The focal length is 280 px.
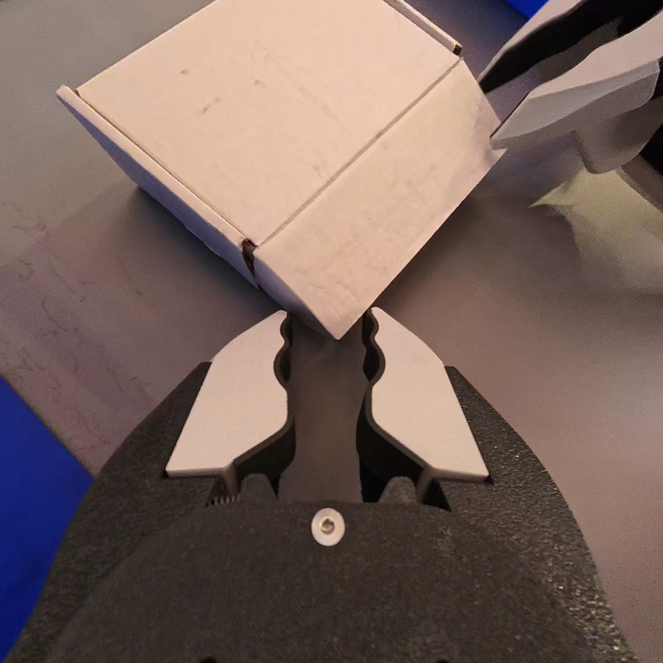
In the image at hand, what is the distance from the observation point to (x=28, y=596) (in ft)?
0.256

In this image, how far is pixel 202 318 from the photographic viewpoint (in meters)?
0.155

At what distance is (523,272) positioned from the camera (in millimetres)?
180

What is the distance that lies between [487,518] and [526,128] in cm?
16.4

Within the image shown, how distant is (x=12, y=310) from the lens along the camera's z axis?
146 mm

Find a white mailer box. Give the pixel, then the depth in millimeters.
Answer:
(269, 143), 120 millimeters

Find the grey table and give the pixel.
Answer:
[89,323]

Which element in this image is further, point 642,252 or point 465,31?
point 465,31

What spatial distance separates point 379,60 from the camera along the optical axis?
0.133 metres

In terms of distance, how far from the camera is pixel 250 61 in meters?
0.125

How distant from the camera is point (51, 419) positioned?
0.137 m

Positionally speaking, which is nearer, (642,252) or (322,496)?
(322,496)

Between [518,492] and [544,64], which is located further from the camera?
[544,64]

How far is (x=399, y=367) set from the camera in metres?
0.092

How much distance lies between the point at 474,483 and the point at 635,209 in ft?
0.856

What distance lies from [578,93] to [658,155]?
165 mm

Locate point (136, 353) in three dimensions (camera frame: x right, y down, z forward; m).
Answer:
(-0.104, 0.011, 0.148)

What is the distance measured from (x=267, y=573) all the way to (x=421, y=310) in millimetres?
149

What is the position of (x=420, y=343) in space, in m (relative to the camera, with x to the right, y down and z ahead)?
(0.033, 0.005, 0.104)
